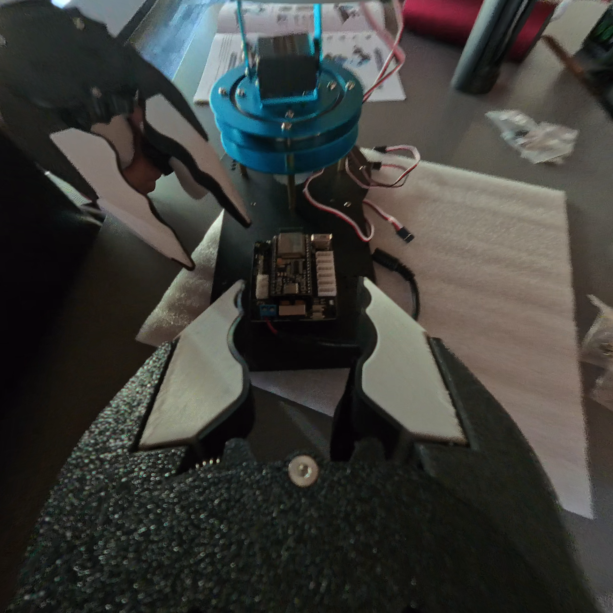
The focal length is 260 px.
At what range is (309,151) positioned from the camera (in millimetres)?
188

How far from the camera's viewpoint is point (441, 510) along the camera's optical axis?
0.046 metres

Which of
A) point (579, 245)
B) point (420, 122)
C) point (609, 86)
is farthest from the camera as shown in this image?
point (609, 86)

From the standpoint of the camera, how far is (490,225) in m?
0.242

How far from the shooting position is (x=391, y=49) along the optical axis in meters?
0.419

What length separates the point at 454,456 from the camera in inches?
2.27

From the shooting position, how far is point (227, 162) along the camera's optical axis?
28.1 cm

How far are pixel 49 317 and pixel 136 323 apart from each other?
7.0 centimetres

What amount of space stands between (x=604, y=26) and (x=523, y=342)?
54.1 centimetres

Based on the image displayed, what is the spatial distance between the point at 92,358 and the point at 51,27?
20.6 centimetres

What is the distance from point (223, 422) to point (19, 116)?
8.08 inches

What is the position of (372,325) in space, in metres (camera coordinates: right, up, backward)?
(0.025, -0.007, -0.099)

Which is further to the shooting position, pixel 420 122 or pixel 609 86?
pixel 609 86

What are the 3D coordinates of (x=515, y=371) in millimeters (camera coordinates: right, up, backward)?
(148, -46, -182)

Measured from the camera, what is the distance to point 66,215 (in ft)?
0.728

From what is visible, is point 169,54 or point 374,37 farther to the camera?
point 169,54

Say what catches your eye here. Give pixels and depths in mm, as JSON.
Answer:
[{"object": "servo", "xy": [287, 74], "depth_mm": 179}, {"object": "blue discs", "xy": [287, 132], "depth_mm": 178}, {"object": "black plate", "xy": [351, 262], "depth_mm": 214}, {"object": "circuit board", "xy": [296, 277], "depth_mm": 173}]

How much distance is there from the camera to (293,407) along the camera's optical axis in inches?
6.90
